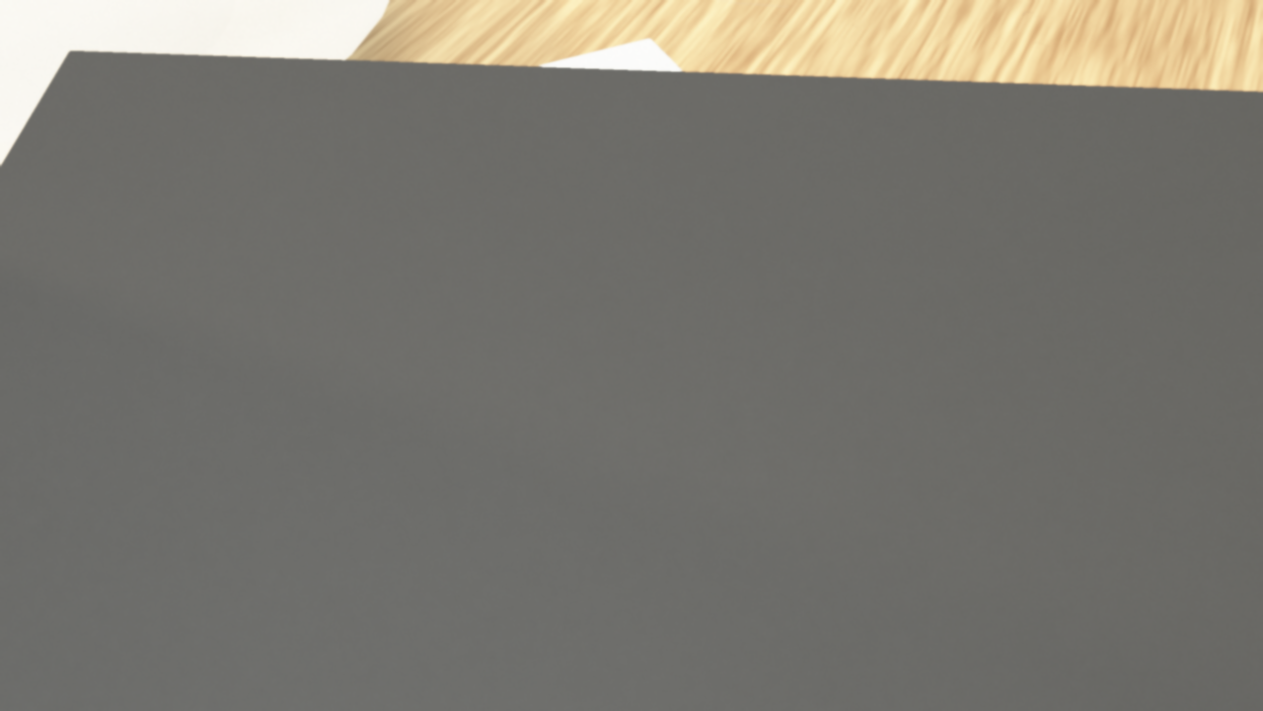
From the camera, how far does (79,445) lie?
12.5 cm

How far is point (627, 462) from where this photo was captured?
12.7cm

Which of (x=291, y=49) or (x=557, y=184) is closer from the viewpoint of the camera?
(x=557, y=184)

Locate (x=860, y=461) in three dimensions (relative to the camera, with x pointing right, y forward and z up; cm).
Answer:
(2.3, 12.8, -1.1)

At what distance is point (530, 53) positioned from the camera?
341 mm

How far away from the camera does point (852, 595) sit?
11.6 cm

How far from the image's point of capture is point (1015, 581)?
0.387 feet

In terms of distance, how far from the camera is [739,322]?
5.58 inches

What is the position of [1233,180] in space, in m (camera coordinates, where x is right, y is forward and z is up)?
(0.078, 0.164, 0.023)

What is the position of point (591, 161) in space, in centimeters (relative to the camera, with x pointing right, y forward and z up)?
(-0.5, 16.2, 2.5)

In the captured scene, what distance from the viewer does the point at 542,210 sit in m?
0.15

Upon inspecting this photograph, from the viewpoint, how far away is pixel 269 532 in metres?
0.12

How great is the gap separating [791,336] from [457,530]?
44 millimetres

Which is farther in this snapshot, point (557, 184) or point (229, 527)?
point (557, 184)

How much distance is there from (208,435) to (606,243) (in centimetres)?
5.0

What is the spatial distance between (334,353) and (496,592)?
36 millimetres

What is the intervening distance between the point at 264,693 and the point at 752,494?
0.158 feet

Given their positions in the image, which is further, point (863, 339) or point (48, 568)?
point (863, 339)

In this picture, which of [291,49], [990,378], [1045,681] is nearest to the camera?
[1045,681]

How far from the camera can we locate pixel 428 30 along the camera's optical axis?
13.68 inches

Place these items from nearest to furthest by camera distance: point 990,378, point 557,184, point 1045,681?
point 1045,681
point 990,378
point 557,184
